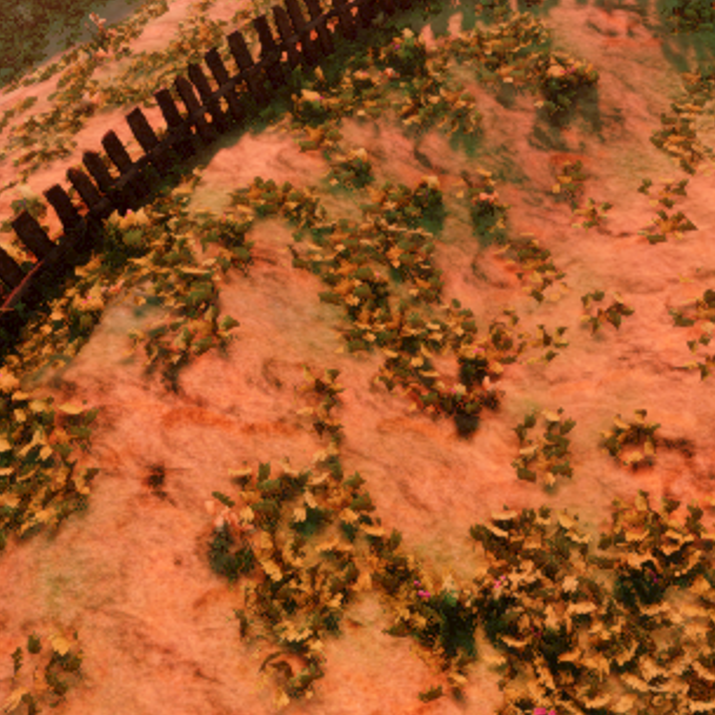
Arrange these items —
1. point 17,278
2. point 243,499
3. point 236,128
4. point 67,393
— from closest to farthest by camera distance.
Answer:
point 243,499 → point 67,393 → point 17,278 → point 236,128

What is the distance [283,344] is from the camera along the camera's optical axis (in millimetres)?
9946

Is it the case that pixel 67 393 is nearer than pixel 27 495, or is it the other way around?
pixel 27 495

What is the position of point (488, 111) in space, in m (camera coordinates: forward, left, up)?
(13.13, -2.35, 4.40)

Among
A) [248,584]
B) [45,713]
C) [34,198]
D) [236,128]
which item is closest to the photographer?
[45,713]

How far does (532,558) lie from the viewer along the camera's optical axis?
29.1 ft

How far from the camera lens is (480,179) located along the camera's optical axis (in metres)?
12.6

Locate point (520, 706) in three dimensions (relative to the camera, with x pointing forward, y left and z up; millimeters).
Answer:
(7681, -1664, -3502)

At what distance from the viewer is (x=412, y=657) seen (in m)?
7.83

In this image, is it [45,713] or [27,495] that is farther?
[27,495]

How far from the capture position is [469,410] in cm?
1010

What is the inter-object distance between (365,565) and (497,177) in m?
7.21

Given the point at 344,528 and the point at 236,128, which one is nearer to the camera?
the point at 344,528

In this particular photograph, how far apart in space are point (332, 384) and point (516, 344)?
3.03 m

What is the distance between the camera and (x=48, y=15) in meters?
24.6

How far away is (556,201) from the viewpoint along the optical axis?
41.1 ft

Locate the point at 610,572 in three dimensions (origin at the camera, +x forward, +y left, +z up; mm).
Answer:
(8379, -2833, -2382)

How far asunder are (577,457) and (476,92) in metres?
7.20

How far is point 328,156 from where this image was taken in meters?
12.3

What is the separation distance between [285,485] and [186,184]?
5.43 m

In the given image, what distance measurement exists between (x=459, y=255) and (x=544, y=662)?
631 cm

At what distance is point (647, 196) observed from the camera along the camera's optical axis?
1207cm

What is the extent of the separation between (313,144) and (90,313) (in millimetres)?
4767
